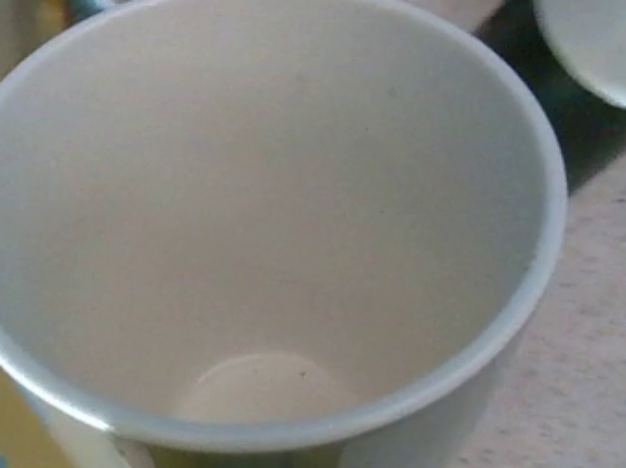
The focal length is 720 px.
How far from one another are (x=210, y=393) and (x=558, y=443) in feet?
0.614

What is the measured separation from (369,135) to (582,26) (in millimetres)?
168

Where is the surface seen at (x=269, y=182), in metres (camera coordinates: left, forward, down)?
(0.009, 0.143, -0.010)

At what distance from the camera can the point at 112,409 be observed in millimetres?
73

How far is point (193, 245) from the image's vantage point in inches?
5.80

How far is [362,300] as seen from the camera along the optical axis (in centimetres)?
15.0

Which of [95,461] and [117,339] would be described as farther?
[117,339]

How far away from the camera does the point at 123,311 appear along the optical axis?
138 mm

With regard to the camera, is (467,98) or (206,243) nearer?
(467,98)

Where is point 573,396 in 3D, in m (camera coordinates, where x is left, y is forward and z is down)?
(-0.107, 0.307, 0.068)

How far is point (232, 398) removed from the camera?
0.163m

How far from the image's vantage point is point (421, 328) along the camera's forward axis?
5.33 inches

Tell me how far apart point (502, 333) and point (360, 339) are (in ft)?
0.253

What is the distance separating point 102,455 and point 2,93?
55 millimetres

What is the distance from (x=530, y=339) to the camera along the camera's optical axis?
31.1cm

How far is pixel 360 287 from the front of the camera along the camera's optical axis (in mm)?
148

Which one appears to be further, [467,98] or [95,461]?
[467,98]

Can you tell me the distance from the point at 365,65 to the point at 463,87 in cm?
1.9

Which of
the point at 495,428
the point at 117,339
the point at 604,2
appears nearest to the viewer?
the point at 117,339

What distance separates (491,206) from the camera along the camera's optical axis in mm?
109

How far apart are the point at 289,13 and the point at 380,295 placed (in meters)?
0.056

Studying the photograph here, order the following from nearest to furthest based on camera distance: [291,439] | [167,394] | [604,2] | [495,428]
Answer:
[291,439], [167,394], [604,2], [495,428]

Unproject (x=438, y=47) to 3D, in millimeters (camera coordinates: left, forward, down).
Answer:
(-18, 113, -28)
